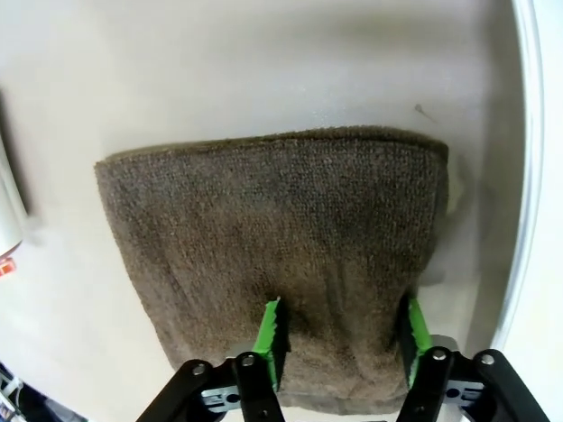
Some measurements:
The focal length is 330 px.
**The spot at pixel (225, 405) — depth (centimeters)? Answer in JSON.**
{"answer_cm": 9.0}

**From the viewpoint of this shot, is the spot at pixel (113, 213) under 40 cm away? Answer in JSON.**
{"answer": true}

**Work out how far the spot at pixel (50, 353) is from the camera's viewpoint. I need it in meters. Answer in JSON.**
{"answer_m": 0.290}

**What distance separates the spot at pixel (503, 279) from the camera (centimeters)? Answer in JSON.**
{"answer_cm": 12.3}

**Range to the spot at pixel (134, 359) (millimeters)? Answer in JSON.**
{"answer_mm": 226}

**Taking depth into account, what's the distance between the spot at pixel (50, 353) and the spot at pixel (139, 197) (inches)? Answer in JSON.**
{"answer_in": 11.8}

